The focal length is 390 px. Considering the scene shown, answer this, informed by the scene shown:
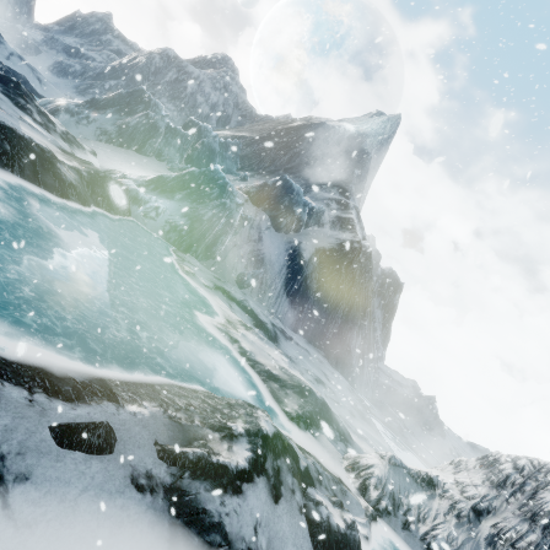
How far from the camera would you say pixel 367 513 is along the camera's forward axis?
9.96 metres

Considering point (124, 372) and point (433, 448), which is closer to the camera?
point (124, 372)

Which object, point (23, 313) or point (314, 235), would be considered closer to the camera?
point (23, 313)

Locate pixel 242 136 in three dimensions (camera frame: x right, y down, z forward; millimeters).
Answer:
(-4046, -17745, 49899)

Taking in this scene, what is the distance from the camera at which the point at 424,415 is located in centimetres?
3841

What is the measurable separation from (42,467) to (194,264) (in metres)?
19.2

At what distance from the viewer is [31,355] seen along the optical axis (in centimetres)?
587

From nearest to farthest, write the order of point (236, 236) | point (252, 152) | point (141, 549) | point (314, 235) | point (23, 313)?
point (141, 549) → point (23, 313) → point (236, 236) → point (314, 235) → point (252, 152)

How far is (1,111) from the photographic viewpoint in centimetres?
1857

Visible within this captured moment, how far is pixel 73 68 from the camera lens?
72.7 metres

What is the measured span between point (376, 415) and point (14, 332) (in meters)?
25.5

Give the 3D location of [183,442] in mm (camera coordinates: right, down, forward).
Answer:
(-1346, 2482, 6007)

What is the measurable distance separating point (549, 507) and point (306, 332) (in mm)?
20384

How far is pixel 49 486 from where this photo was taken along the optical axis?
162 inches

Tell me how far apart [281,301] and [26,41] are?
74.8 meters

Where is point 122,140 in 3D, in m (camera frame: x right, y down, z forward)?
(-13.06, -11.64, 34.13)

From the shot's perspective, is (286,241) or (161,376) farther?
(286,241)

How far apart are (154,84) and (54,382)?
82544 mm

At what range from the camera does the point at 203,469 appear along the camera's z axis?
226 inches

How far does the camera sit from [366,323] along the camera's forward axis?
36460mm

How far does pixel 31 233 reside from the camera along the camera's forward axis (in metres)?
10.1

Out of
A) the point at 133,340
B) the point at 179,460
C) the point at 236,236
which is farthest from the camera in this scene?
the point at 236,236

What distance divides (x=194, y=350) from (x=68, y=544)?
26.2 feet
